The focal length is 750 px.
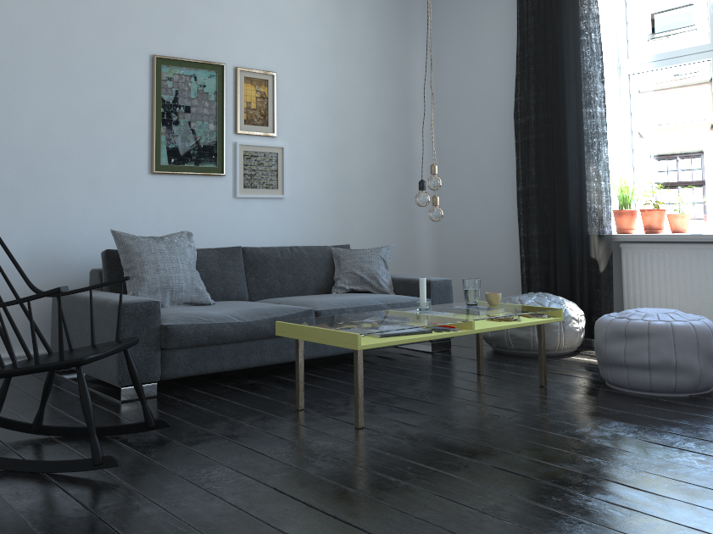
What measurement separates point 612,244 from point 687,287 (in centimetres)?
66

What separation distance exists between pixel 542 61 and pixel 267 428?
3722 millimetres

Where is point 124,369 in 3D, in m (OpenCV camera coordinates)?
(-1.13, 0.49, 3.71)

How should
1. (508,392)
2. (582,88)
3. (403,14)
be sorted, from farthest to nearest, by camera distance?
(403,14) → (582,88) → (508,392)

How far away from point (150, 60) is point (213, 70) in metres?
0.48

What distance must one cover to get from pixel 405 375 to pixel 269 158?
2.08 meters

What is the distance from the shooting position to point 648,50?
18.4ft

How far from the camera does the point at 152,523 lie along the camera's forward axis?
2.23 metres

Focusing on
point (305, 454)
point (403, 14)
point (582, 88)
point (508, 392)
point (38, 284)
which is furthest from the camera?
point (403, 14)

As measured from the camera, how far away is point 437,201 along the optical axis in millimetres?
3735

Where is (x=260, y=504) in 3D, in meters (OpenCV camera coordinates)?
(-0.29, 0.71, 2.37)

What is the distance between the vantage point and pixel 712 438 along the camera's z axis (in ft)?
9.96

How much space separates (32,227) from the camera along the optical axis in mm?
4495

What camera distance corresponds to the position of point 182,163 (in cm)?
510

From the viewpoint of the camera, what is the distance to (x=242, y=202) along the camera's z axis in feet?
17.8

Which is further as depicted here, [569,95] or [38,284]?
[569,95]

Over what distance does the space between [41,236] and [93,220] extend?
13.1 inches

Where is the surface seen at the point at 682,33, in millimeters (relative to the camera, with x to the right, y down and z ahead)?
(2413, -1721, 5391)

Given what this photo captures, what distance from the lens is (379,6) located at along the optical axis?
6.22 meters

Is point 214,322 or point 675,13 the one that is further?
point 675,13

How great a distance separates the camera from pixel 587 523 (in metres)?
2.21

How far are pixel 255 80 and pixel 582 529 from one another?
413cm

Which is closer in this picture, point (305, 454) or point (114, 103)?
point (305, 454)
